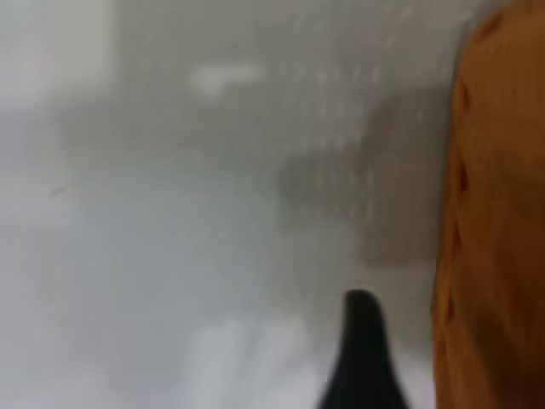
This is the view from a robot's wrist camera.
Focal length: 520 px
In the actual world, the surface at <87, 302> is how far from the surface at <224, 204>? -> approx. 5.1 cm
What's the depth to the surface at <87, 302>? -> approx. 15.9 cm
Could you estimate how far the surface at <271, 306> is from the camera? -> approx. 17.6 cm
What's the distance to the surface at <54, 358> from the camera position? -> approx. 16.3 cm
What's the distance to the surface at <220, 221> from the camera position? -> approx. 15.9 cm
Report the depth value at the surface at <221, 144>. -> approx. 14.9 cm
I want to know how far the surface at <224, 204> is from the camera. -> approx. 15.7 cm
